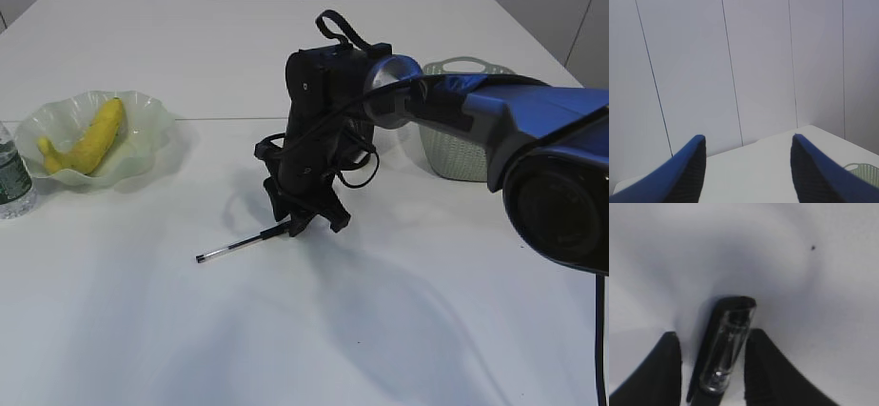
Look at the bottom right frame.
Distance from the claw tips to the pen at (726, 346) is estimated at one centimetre.
